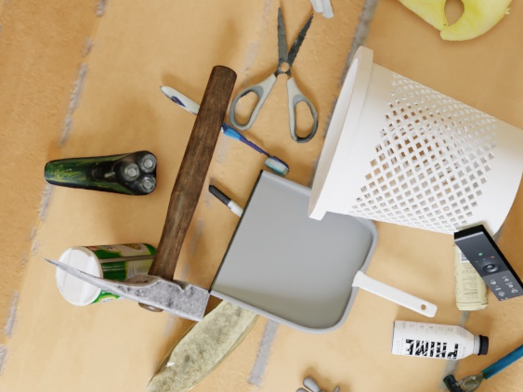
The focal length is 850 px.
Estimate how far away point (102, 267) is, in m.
0.965
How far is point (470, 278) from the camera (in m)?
1.003
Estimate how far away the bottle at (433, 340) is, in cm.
102.7
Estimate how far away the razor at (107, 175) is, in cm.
103.0
